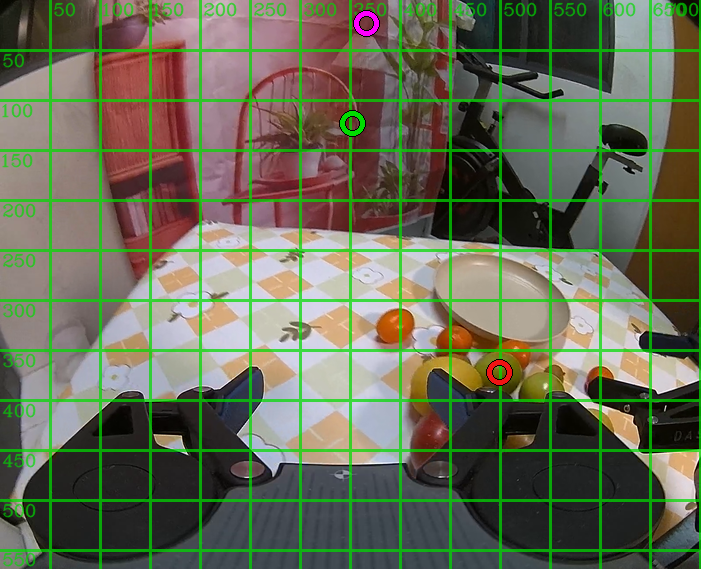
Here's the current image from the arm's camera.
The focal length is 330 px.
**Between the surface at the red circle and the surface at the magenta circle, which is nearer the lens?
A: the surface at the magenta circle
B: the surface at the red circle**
B

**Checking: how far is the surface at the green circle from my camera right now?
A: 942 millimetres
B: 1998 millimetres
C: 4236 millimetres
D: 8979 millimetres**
A

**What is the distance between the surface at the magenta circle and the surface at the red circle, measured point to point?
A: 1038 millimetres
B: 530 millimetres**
A

